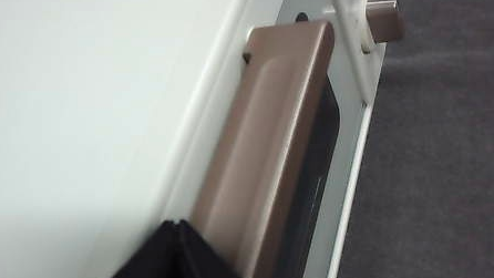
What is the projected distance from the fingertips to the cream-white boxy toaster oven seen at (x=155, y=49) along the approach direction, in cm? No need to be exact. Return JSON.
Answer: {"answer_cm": 7}
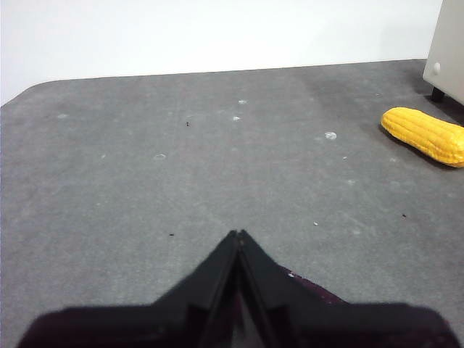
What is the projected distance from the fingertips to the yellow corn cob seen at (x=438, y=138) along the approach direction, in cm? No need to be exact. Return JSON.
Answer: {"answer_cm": 25}
